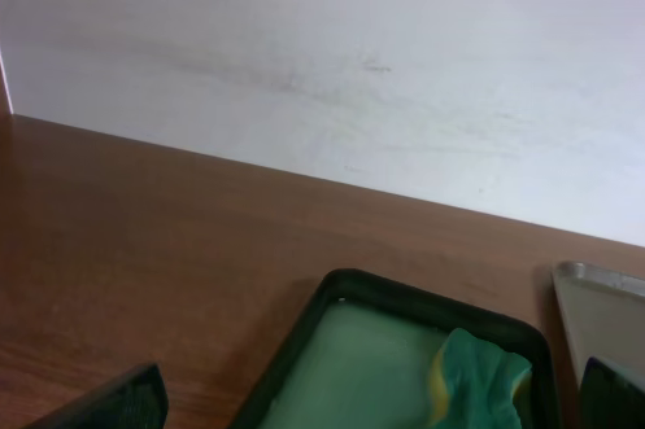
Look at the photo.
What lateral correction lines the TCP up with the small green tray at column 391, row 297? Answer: 1.3 cm right
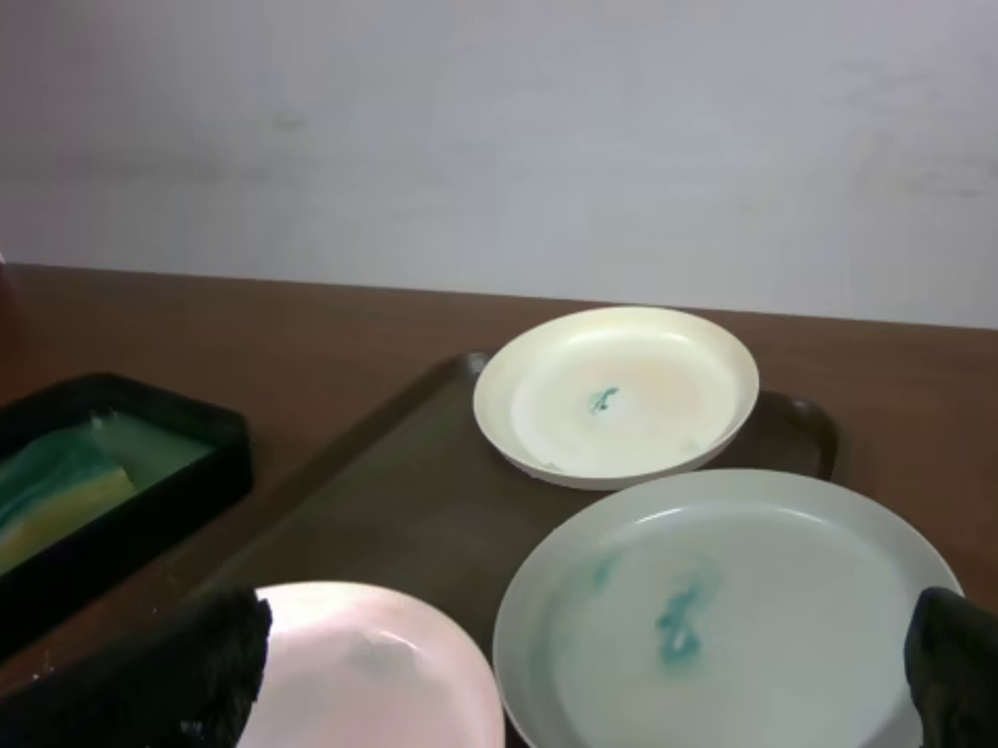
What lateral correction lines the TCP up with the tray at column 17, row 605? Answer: 26.2 cm left
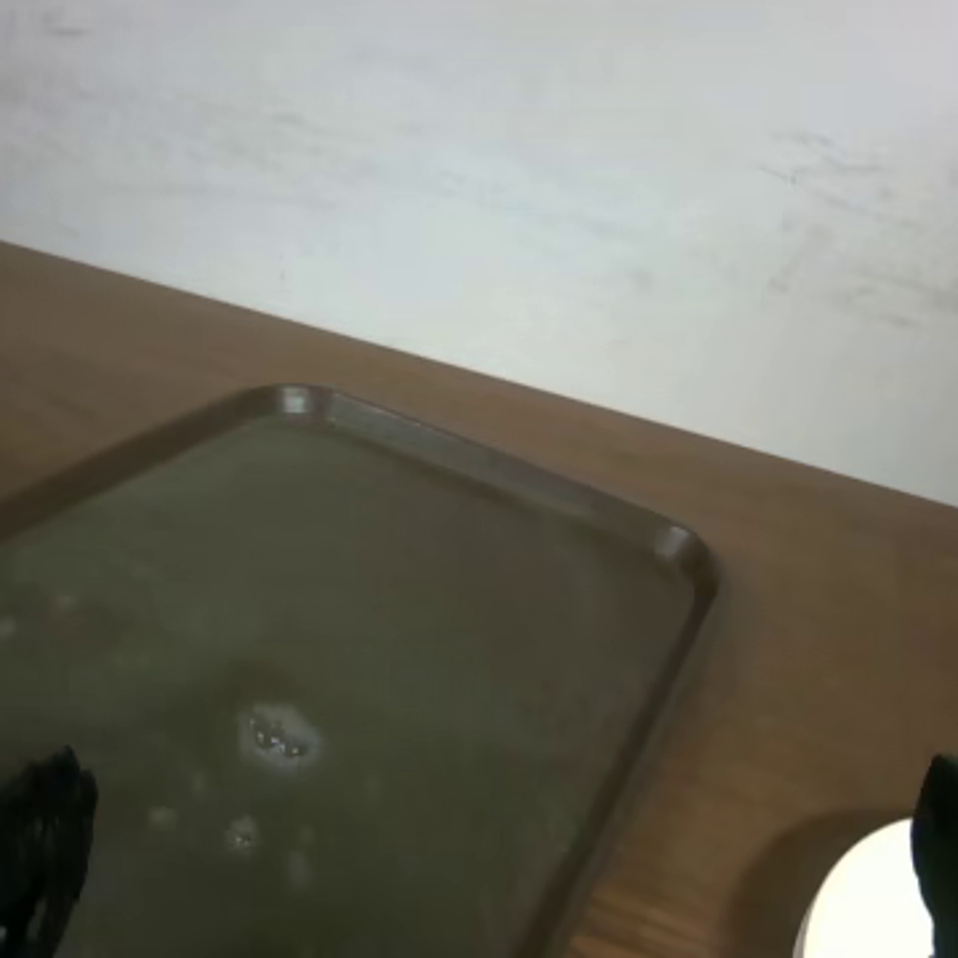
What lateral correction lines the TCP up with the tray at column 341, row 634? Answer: 6.8 cm left
